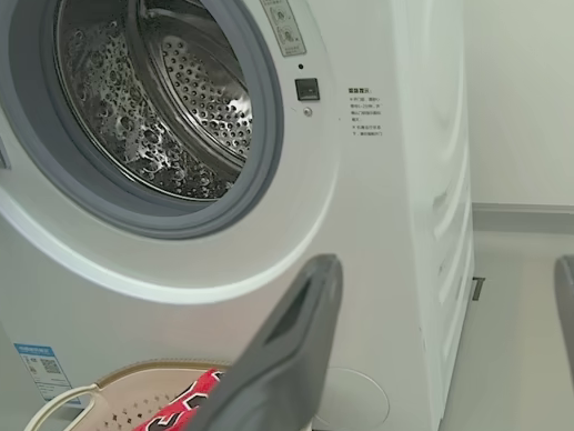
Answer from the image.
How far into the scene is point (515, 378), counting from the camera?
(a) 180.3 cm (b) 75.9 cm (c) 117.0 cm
(b)
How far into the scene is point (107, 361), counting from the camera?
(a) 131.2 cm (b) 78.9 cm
(b)
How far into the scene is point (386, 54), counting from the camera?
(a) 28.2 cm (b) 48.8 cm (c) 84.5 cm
(b)
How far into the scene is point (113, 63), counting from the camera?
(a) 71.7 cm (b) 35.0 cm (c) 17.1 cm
(a)
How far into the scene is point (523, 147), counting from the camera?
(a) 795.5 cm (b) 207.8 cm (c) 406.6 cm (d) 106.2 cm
(d)
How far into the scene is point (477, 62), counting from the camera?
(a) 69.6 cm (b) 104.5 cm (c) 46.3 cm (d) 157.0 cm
(b)
